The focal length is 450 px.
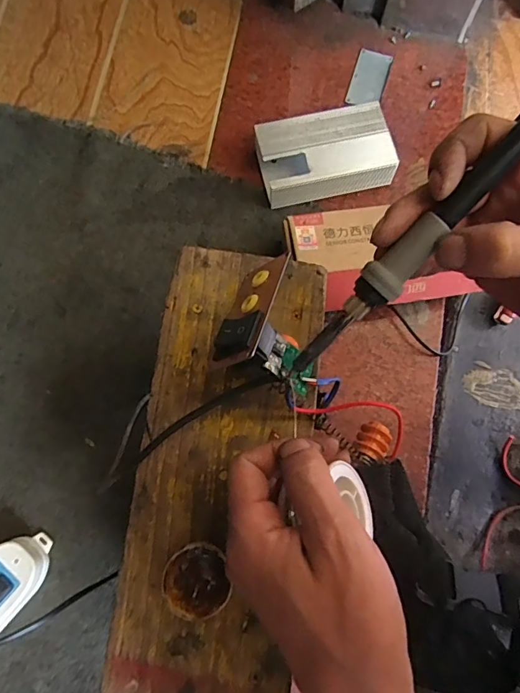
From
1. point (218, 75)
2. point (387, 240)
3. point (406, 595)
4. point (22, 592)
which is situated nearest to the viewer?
point (387, 240)

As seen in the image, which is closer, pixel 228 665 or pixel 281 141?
pixel 228 665

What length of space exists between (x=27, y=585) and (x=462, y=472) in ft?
1.55

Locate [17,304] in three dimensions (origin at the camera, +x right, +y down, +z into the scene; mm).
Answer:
(-269, -45, 511)

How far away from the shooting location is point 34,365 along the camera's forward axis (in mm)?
493

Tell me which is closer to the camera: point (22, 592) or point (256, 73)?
point (22, 592)

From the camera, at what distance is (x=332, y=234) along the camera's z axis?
0.47m

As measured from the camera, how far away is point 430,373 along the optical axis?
19.35 inches

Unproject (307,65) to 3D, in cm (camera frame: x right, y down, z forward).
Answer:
(6.1, -35.7, 58.6)

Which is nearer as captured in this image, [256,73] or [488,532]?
[488,532]

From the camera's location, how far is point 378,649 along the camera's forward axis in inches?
6.84

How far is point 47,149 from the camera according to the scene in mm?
550

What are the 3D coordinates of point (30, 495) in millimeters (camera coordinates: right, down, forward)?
(-234, 152, 463)

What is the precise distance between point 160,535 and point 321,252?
0.31 metres

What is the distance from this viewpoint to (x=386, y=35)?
23.34 inches

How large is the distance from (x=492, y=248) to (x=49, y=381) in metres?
0.45

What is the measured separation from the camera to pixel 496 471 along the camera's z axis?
52.7 centimetres

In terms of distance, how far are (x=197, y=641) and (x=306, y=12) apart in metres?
0.69

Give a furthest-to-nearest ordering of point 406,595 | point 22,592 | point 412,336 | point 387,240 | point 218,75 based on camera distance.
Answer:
point 218,75
point 412,336
point 22,592
point 406,595
point 387,240

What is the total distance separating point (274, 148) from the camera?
1.673ft

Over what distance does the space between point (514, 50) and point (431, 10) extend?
192 millimetres

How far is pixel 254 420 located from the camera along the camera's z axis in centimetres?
29.4

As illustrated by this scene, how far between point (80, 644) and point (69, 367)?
271 mm
